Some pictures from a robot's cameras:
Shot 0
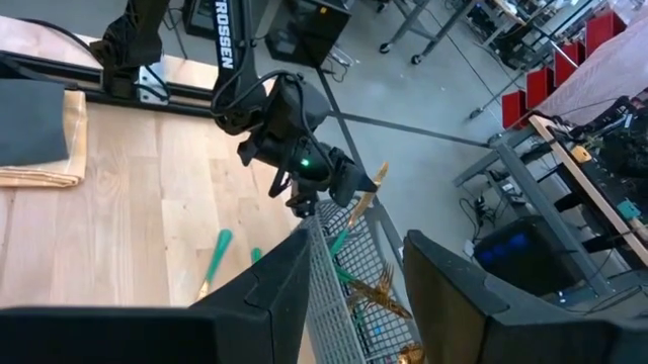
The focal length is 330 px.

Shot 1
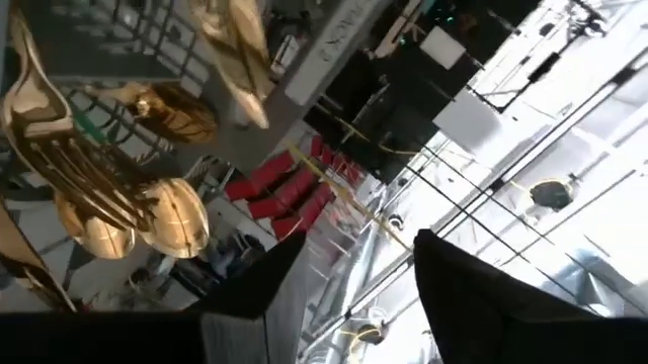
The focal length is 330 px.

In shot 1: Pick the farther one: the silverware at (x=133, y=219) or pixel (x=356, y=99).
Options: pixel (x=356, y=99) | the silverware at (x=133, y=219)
pixel (x=356, y=99)
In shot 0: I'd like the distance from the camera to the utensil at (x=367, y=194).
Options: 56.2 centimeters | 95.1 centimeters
56.2 centimeters
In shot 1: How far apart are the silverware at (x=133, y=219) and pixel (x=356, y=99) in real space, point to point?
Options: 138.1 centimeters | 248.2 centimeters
248.2 centimeters
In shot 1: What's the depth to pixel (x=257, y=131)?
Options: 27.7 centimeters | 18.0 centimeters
18.0 centimeters
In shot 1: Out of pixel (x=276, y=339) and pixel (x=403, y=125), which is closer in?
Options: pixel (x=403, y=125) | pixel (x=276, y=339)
pixel (x=276, y=339)
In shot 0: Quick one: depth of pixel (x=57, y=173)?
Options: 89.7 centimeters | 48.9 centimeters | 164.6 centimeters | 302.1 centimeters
48.9 centimeters
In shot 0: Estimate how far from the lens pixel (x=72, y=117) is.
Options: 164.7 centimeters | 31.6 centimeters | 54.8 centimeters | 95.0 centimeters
54.8 centimeters
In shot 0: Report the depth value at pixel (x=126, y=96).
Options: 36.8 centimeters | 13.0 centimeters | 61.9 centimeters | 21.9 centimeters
61.9 centimeters
